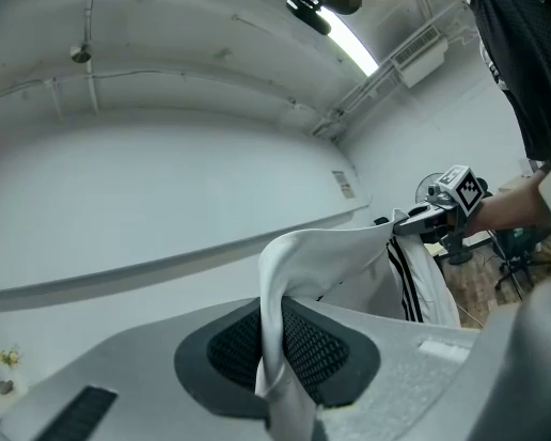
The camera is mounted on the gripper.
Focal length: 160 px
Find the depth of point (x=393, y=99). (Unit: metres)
The depth is 2.158 m.
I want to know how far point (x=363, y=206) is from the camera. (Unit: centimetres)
That's 283.5 cm.
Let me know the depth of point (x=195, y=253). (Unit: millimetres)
I'd estimate 1214 mm.
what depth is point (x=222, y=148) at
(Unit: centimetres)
It's about 157.0 cm away.
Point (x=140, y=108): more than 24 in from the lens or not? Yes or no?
Yes.
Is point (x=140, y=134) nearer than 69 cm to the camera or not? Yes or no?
No.
